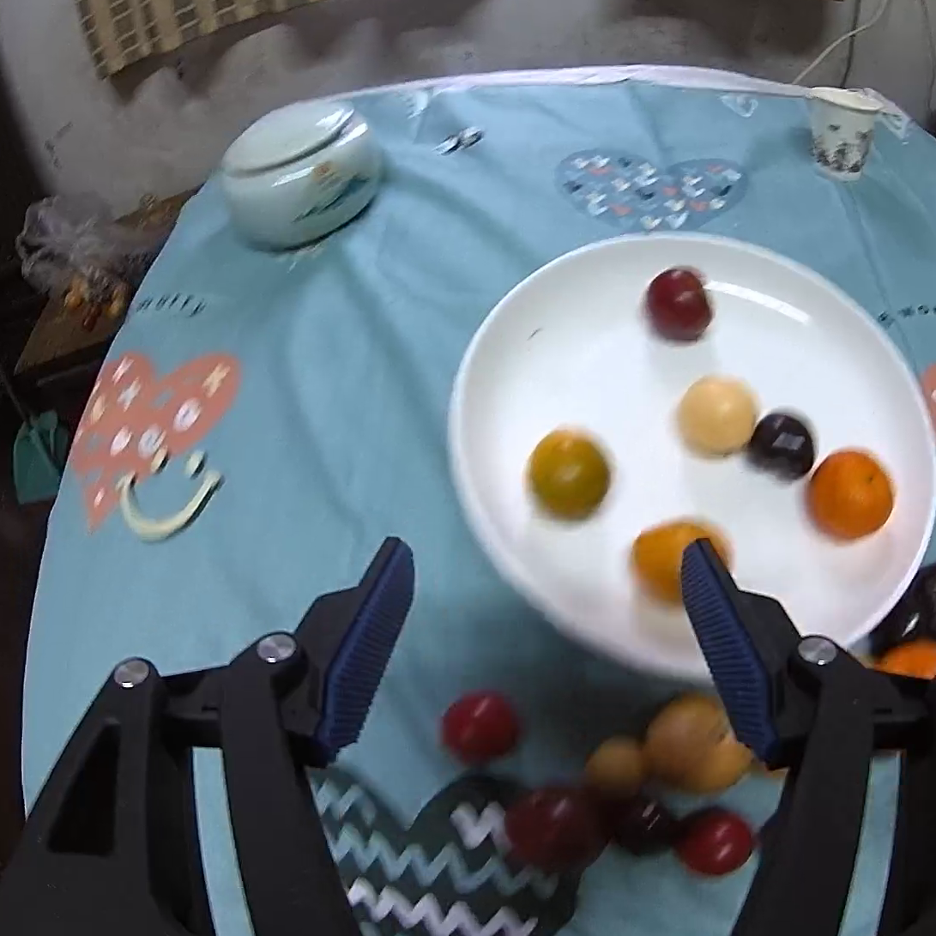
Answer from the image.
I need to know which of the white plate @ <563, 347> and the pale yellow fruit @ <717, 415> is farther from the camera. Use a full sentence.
Out of the white plate @ <563, 347> and the pale yellow fruit @ <717, 415>, the one further from the camera is the white plate.
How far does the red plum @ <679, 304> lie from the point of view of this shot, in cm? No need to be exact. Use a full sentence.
The camera is separated from the red plum @ <679, 304> by 28 centimetres.
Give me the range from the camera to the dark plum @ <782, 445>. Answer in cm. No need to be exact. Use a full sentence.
The dark plum @ <782, 445> lies at roughly 24 centimetres from the camera.
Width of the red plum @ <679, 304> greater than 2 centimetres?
yep
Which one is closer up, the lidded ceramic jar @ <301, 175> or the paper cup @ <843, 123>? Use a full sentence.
Weighing the lidded ceramic jar @ <301, 175> against the paper cup @ <843, 123> for camera distance, the nearer is the lidded ceramic jar.
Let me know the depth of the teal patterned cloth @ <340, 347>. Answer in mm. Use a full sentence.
The range from the camera to the teal patterned cloth @ <340, 347> is 306 millimetres.
